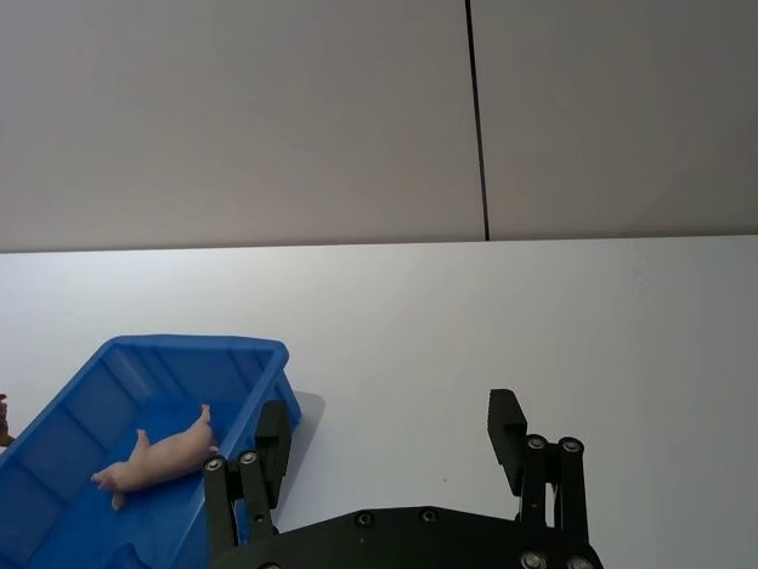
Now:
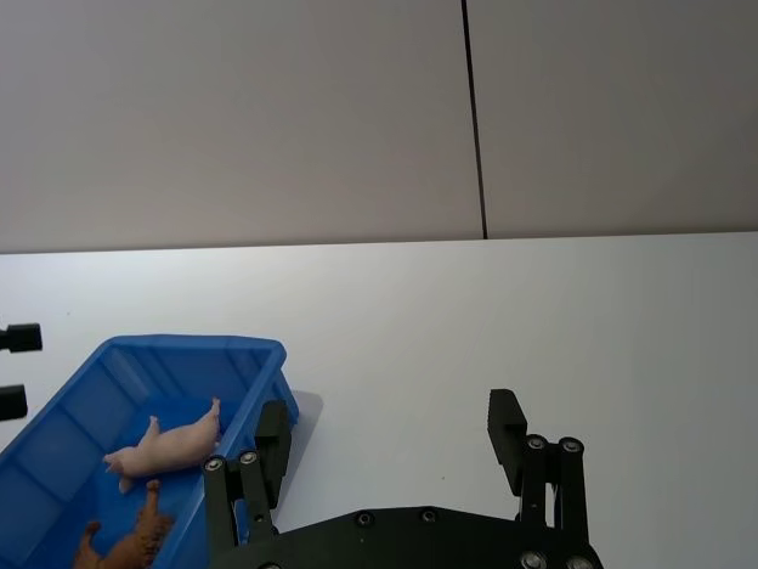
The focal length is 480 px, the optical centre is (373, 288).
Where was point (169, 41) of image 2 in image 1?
[173, 42]
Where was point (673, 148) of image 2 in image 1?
[677, 151]
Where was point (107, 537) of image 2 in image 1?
[109, 538]
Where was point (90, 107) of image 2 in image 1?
[93, 107]
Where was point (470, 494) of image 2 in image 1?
[472, 496]
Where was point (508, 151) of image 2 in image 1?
[511, 153]
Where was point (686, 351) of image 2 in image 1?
[689, 354]
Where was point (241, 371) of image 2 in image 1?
[243, 371]
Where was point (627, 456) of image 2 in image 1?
[630, 459]
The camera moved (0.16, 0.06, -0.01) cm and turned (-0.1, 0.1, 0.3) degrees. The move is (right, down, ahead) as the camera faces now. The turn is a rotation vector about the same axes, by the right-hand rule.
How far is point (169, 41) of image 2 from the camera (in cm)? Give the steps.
Match in image 1: (173, 42)
Lens distortion: small
Without the rotation = (173, 42) rotated by (0.1, -0.1, -0.3) degrees = (171, 42)
Disparity in x = 171 − 169 = 2 px, too small to triangulate
Depth ≈ 50.9 cm
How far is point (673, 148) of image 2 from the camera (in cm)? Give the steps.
Match in image 1: (677, 151)
Lens distortion: small
Without the rotation = (677, 151) rotated by (0.1, -0.1, -0.3) degrees = (675, 149)
Disparity in x = 675 − 673 = 2 px, too small to triangulate
Depth ≈ 43.9 cm
